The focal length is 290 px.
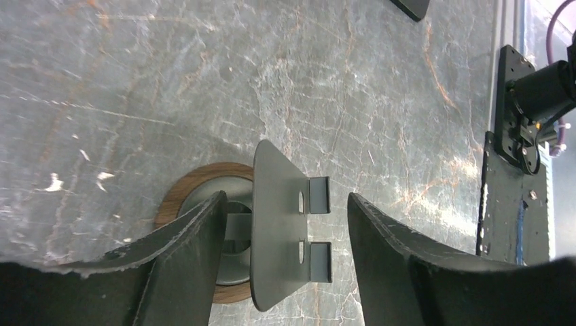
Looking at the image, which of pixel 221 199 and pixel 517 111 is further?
pixel 517 111

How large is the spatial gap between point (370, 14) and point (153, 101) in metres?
0.261

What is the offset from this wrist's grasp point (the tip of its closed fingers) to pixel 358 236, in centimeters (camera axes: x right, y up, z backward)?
(3.0, -1.2, 2.6)

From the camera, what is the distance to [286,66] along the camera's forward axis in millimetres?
264

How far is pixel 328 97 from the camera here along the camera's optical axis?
0.275 m

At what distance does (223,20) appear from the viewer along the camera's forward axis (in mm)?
249

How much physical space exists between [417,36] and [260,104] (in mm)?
244

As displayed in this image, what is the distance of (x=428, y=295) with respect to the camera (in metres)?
0.062

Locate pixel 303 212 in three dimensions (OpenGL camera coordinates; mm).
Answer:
(7, -30, -183)

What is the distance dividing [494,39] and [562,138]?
7.01 inches

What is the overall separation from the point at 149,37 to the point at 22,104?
9.1cm

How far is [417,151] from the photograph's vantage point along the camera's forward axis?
30.6 centimetres

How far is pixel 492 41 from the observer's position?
442 millimetres

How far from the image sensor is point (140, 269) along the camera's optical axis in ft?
0.205

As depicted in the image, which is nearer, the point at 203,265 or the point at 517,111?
the point at 203,265

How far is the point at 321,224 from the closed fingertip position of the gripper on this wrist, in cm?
9.5

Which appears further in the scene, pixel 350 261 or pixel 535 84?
pixel 535 84

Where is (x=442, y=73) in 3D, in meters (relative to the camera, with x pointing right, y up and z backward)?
(0.187, 0.114, -0.364)

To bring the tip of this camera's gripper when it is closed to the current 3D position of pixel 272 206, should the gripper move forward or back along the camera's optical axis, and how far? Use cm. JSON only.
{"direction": "back", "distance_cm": 2.7}

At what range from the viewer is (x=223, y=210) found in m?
0.138

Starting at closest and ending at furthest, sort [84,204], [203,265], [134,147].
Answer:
[203,265], [84,204], [134,147]

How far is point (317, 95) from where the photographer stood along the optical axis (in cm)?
27.0

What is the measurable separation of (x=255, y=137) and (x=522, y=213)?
338 millimetres

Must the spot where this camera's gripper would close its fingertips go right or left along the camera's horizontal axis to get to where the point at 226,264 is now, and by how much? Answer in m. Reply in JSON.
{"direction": "left", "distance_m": 0.041}

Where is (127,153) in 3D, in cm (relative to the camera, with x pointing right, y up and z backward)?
(-10.8, 0.7, -19.0)

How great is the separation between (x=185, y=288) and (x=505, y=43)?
57.0 centimetres

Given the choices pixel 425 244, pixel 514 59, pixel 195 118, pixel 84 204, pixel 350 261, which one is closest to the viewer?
pixel 425 244
